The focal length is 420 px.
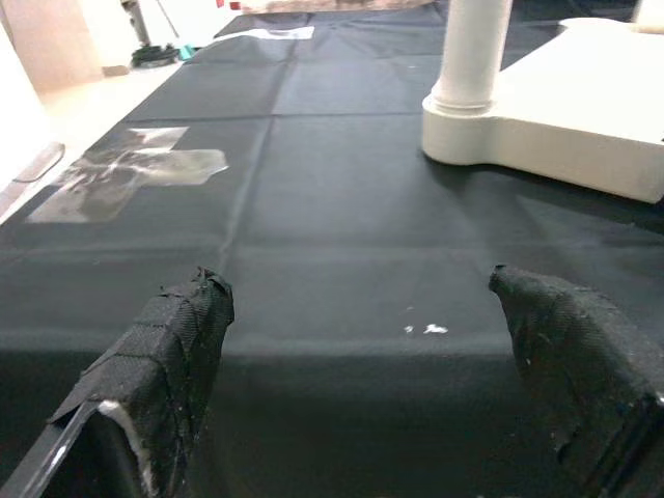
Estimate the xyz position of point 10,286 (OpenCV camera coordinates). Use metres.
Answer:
(-0.169, 0.020, 0.216)

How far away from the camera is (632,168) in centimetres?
25.2

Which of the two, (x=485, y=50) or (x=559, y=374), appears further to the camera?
(x=485, y=50)

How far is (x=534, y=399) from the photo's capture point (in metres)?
0.084

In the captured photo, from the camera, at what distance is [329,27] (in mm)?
732

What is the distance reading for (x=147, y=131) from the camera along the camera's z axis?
386 mm

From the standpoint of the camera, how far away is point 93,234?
25.3 cm

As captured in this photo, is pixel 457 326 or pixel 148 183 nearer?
pixel 457 326

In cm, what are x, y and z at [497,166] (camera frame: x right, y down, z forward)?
(11.7, -5.8, 30.0)

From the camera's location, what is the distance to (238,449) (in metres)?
0.194

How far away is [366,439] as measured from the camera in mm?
185

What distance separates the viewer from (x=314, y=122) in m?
0.382

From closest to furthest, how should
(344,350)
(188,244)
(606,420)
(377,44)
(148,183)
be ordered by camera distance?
(606,420)
(344,350)
(188,244)
(148,183)
(377,44)

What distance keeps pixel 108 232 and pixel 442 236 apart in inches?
7.89

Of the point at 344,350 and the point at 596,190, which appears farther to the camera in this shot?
the point at 596,190

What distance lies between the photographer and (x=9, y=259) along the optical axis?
23.5cm

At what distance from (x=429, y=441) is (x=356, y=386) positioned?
42mm

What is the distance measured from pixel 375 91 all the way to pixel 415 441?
0.361 metres

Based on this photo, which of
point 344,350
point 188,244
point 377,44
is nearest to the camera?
point 344,350

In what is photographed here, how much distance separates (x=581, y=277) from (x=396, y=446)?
4.79 inches

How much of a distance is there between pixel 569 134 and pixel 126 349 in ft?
0.923

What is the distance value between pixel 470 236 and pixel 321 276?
0.292 ft

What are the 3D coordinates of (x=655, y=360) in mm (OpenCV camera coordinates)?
(48, 17, 62)
